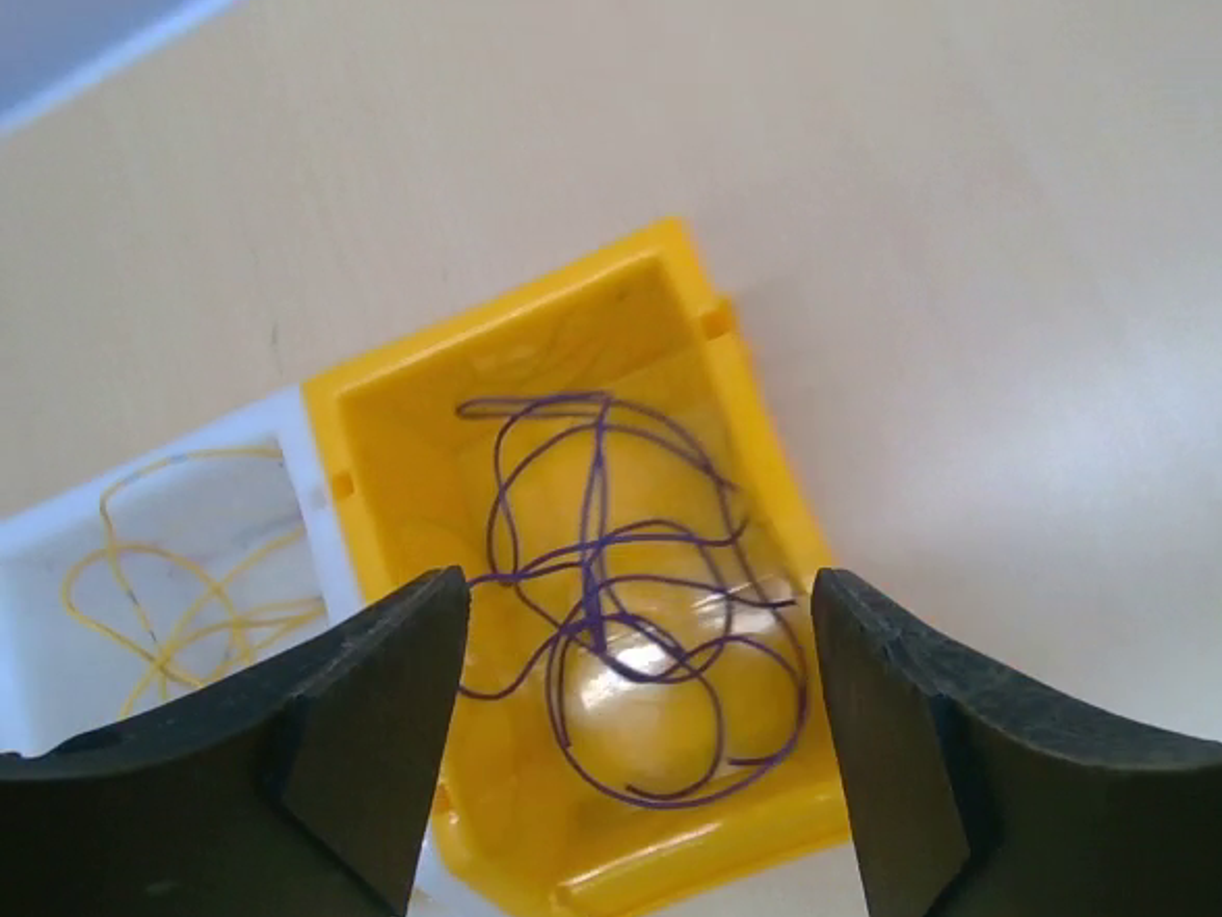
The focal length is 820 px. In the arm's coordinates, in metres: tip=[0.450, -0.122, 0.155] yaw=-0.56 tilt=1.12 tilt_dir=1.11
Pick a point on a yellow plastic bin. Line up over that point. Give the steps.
Yellow plastic bin: at (630, 321)
Going straight down, the gripper lands at: (734, 625)
Gap right in the picture ≈ -0.023 m
Gap up in the picture ≈ 0.089 m
Picture right, in the arm's axes = (cos(yaw), sin(yaw)) = (cos(-0.56), sin(-0.56)) = (0.847, -0.531)
Picture up, in the arm's axes = (-sin(yaw), cos(yaw)) = (0.531, 0.847)
Move = gap right × picture right + gap up × picture up = -0.023 × (0.847, -0.531) + 0.089 × (0.531, 0.847) = (0.028, 0.088) m
Target = tip + move = (0.450, -0.122) + (0.028, 0.088) = (0.478, -0.034) m
Length of the move = √(0.028² + 0.088²) = 0.092 m
Already lined up (within 0.02 m)? 0.092 ≥ 0.02, so no
